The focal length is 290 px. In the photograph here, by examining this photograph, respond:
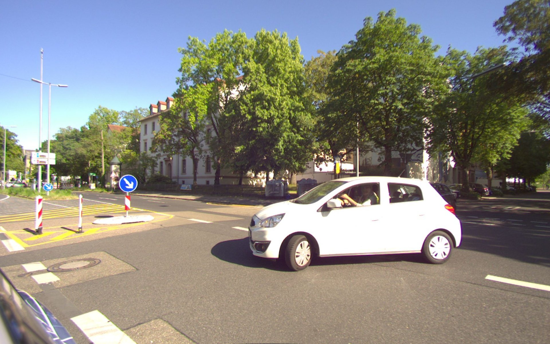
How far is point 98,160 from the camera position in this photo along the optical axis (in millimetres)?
53125

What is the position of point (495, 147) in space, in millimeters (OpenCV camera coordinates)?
(28094, -2886, 35796)

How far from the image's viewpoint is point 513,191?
4487cm

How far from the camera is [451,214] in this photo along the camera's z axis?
4.79 meters

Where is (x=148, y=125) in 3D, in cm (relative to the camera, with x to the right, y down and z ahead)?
(-2421, -876, 5659)

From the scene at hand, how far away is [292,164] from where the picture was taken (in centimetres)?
2754

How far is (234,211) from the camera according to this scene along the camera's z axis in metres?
13.8

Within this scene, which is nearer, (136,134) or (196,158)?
(196,158)

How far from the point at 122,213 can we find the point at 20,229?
3.71m

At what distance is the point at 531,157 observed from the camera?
5458 centimetres

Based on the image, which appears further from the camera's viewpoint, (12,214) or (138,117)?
(138,117)

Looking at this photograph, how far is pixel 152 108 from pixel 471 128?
53.9 metres

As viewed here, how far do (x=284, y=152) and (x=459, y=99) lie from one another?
49.8 ft

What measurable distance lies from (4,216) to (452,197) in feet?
49.2

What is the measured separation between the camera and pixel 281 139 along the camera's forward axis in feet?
86.0

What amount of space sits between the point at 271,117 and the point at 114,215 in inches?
652

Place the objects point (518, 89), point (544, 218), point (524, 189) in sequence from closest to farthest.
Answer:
point (544, 218) < point (518, 89) < point (524, 189)

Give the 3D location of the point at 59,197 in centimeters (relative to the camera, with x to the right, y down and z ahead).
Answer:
(-1641, 196, 2218)

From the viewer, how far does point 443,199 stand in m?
4.88

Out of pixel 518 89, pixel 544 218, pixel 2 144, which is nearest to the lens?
pixel 544 218

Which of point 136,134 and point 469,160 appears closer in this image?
point 469,160

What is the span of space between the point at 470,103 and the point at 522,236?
10.2 metres

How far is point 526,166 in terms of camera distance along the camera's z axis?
47.8 metres
